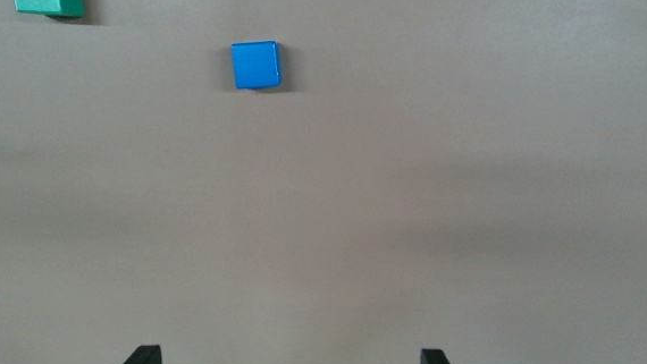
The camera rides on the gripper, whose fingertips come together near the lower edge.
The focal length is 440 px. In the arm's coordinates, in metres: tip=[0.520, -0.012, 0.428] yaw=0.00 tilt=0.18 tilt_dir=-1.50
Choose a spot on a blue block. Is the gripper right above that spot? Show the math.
Blue block: at (255, 60)
Spot straight below the gripper: (309, 148)
Offset right in the picture ~ -0.057 m
Offset up in the picture ~ 0.110 m
Picture right, in the arm's axes = (cos(yaw), sin(yaw)) = (cos(0.00), sin(0.00)) = (1.000, 0.000)
Picture up, in the arm's axes = (-sin(yaw), cos(yaw)) = (0.000, 1.000)
Move = offset right * picture right + offset up * picture up = -0.057 * (1.000, 0.000) + 0.110 * (0.000, 1.000) = (-0.057, 0.110) m
Target = tip + move = (0.520, -0.012) + (-0.057, 0.110) = (0.463, 0.098) m
Distance to move = sqrt((-0.057)**2 + 0.110**2) = 0.124 m
Lined up (within 0.02 m)? 0.124 >= 0.02, so no
